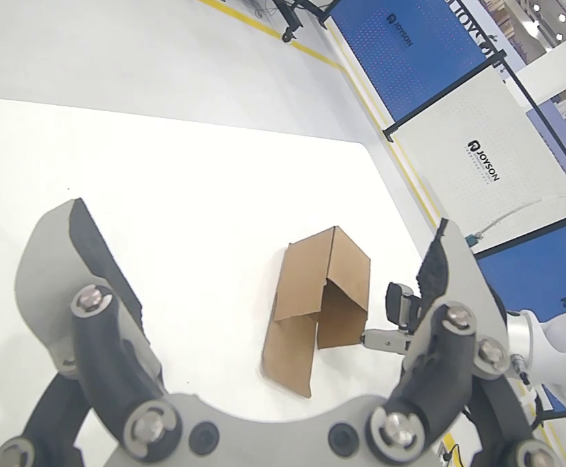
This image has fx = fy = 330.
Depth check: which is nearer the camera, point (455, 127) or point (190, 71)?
Point (190, 71).
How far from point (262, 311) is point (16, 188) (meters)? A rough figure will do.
0.3 metres.
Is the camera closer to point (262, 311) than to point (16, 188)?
No.
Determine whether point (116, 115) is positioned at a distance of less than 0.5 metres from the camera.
Yes.
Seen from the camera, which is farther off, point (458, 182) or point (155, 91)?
Point (458, 182).
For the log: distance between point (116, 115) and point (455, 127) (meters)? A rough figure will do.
3.2 metres.
